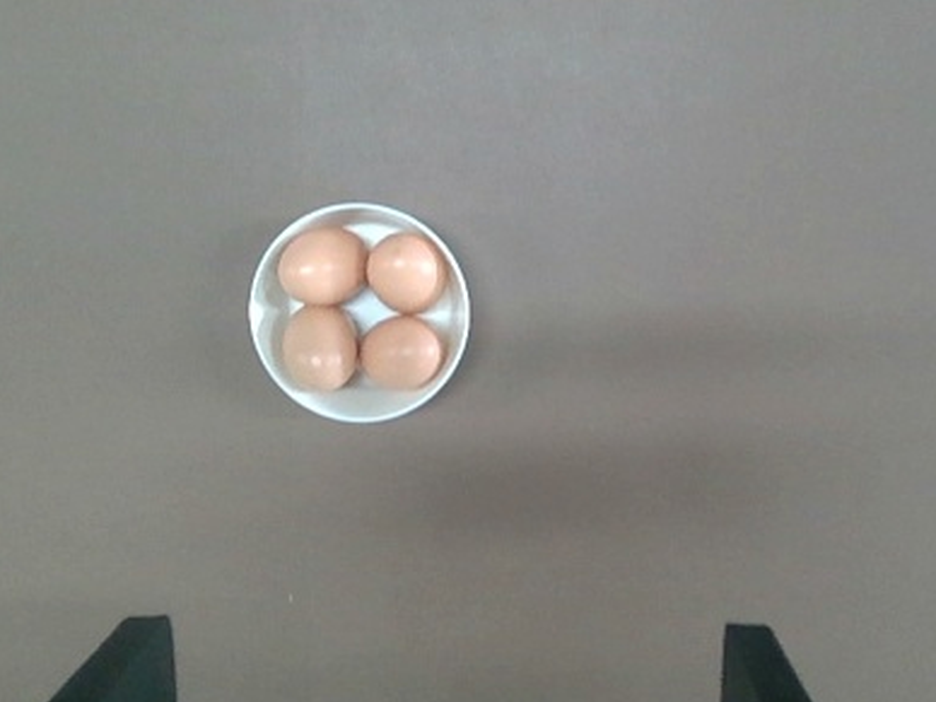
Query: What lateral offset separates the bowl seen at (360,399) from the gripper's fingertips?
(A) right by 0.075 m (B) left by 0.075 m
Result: (B)
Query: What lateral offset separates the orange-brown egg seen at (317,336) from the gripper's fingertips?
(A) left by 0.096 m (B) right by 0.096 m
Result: (A)
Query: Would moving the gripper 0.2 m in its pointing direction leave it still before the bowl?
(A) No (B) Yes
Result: (B)
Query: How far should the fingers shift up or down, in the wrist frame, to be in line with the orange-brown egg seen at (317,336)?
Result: Up by 0.003 m
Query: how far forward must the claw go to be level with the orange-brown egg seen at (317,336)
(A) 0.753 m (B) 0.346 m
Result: (B)
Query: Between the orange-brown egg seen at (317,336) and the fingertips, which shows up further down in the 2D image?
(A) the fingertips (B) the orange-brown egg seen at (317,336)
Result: (A)
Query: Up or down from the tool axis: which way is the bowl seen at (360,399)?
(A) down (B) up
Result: (A)
